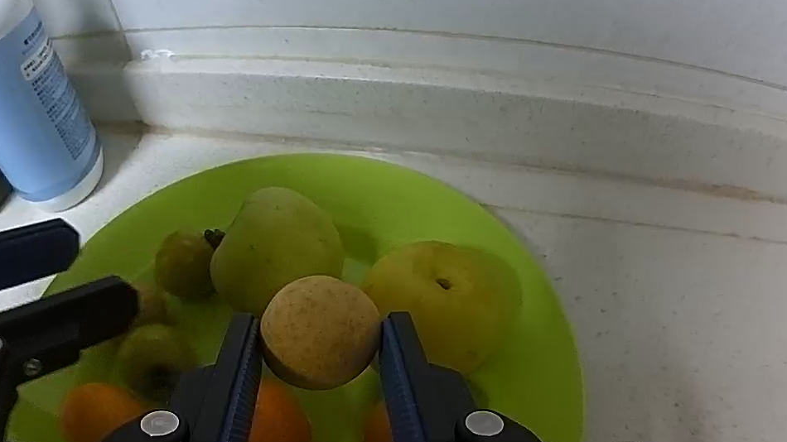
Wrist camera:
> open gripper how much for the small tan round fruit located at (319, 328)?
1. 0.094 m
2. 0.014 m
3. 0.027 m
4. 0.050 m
3.
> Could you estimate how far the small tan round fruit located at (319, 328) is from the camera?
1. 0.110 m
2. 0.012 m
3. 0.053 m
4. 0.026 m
1.
